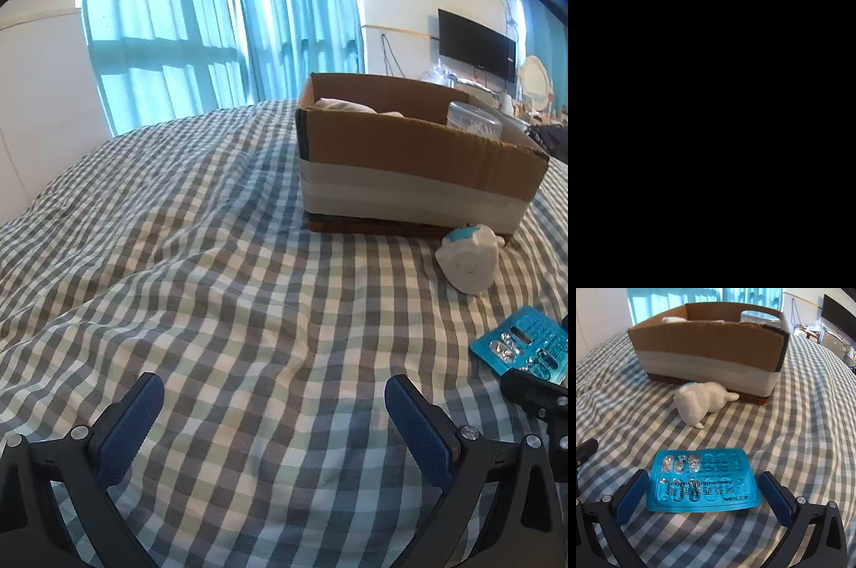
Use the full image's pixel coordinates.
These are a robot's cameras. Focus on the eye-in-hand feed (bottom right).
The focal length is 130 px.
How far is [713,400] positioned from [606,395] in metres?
0.203

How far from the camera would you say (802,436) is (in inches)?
5.37

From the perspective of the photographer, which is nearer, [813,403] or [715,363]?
[715,363]

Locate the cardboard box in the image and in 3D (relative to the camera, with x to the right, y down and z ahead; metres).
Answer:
[705,344], at (-0.010, -0.089, 0.121)

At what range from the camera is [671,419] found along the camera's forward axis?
0.156 m

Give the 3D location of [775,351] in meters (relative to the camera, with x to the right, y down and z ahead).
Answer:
(0.058, -0.073, 0.103)

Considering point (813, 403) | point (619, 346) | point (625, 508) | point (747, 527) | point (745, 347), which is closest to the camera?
point (625, 508)

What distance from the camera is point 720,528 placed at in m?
0.087

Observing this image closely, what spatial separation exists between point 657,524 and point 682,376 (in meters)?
0.183

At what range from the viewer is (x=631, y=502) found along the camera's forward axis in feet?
0.211

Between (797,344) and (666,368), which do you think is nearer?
(666,368)

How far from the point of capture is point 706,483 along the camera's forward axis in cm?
10.6

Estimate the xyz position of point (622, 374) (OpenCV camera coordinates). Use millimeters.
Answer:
(-184, -110, 202)

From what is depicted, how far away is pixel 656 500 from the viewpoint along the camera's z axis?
93 millimetres

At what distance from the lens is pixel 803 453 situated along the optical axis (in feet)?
0.388

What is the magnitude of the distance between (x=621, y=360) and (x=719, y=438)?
305mm

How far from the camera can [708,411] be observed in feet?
0.492

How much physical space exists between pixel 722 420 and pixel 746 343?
91mm
